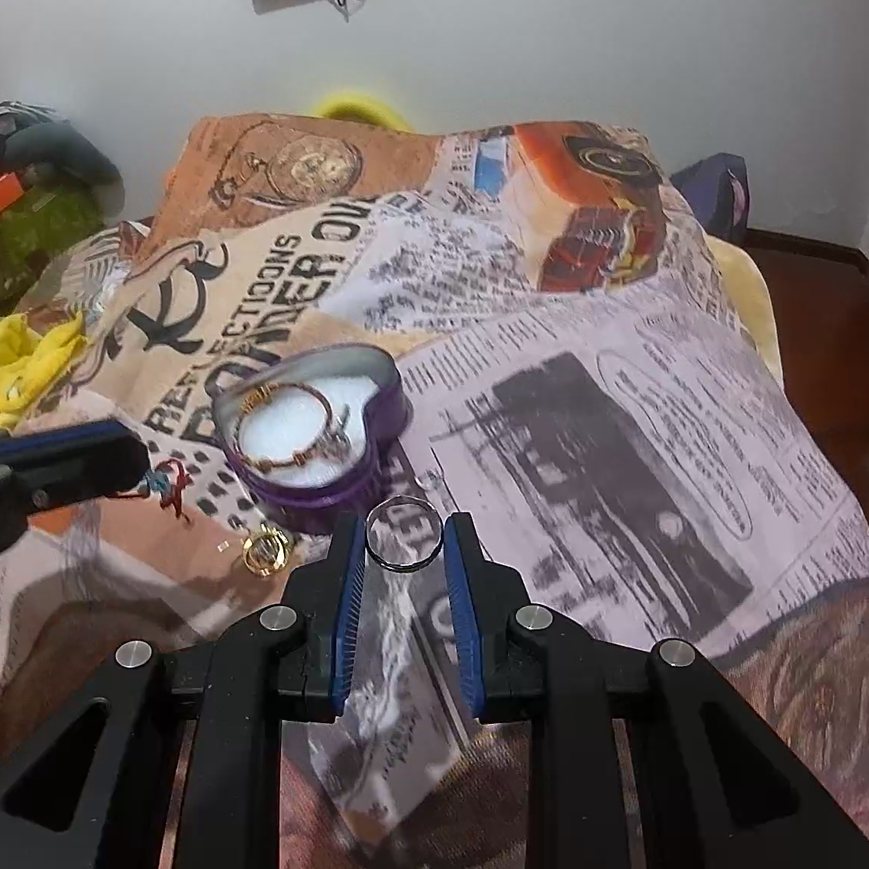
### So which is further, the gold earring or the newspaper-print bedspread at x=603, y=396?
The newspaper-print bedspread

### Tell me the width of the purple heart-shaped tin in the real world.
Approx. 9 centimeters

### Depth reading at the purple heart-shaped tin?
Approx. 20 centimeters

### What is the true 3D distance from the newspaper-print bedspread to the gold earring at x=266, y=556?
Approx. 19 centimeters

